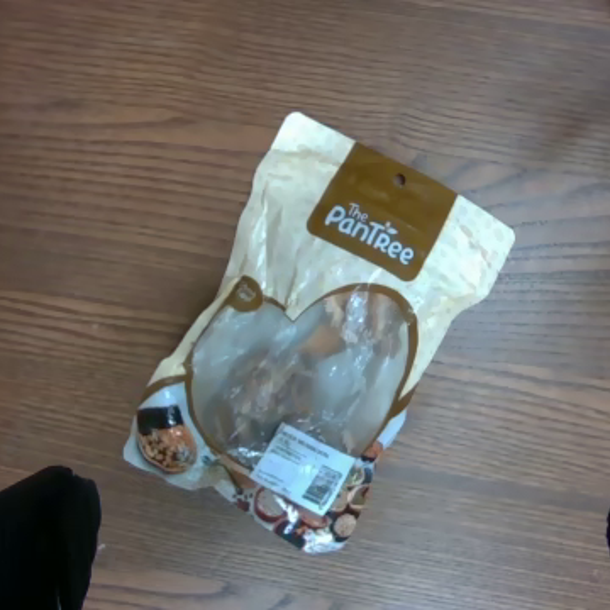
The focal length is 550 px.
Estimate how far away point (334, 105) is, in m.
0.337
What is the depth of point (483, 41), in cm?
33.4
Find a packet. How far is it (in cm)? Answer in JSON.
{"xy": [370, 253], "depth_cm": 30.7}
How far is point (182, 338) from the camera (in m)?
0.343
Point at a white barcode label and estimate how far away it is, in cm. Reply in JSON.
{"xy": [302, 468], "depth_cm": 30.8}
